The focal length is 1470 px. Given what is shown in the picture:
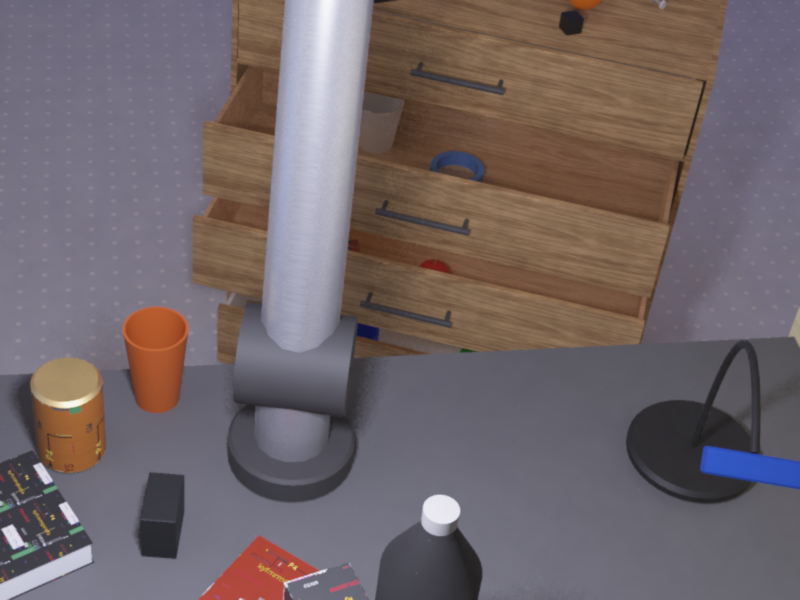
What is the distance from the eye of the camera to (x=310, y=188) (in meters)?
1.40

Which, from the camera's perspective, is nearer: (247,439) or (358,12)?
(358,12)

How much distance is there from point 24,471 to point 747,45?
2.94 m

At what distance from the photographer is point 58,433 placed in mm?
1541

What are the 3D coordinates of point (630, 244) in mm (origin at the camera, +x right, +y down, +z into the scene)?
(370, -89, 2355)

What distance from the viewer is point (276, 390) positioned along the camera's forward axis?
1494 millimetres

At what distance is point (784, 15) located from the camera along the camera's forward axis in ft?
13.61

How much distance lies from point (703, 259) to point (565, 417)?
1668 mm

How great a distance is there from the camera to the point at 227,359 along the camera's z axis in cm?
288.7

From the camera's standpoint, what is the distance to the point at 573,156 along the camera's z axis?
103.66 inches

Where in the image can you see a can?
(68, 414)

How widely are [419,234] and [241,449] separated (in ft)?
3.03

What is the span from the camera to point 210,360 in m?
2.92

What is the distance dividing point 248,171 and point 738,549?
45.90 inches

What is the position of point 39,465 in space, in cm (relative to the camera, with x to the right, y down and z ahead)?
(-38.1, 17.5, 154.9)

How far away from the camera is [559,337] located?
2.45 metres

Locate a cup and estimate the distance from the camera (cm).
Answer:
[156,365], 160.2 cm

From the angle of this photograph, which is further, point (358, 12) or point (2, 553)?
point (2, 553)

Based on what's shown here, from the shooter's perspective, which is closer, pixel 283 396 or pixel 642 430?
pixel 283 396
